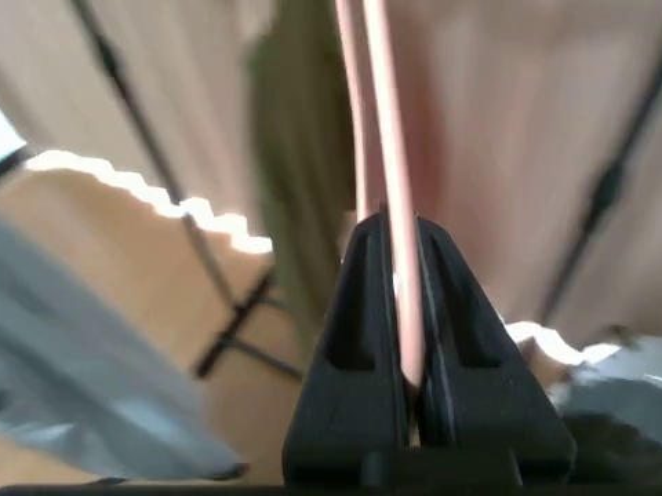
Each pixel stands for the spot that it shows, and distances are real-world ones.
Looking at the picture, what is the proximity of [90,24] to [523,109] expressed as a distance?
30.26 inches

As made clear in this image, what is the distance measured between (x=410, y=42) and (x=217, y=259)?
2.846 ft

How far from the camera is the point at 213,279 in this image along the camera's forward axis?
1274 millimetres

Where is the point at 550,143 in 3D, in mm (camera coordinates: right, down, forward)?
(349, -165, 686)

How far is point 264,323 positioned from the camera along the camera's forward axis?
1188 millimetres

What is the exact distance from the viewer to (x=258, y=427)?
1049mm

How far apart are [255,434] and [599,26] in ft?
3.31

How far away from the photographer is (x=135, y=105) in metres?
0.98

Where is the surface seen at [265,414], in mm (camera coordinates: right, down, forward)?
(-149, 387, 1061)

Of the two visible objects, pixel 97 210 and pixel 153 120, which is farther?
pixel 97 210

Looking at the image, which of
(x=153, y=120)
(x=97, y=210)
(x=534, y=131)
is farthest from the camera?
(x=97, y=210)

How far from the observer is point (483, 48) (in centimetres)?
60.5

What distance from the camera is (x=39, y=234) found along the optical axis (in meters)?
1.45

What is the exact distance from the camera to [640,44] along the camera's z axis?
0.52 metres

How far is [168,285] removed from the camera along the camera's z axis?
4.196 feet

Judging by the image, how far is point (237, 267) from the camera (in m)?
1.28

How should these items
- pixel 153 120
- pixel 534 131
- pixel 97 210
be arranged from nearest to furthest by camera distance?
1. pixel 534 131
2. pixel 153 120
3. pixel 97 210

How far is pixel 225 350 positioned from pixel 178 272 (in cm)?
28.9

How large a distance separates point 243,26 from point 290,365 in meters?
0.75

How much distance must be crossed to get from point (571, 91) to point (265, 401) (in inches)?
35.14

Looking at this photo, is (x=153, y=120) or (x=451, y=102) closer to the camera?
(x=451, y=102)

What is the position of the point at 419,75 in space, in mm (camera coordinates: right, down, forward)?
(135, -259, 665)

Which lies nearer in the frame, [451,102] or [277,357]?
[451,102]
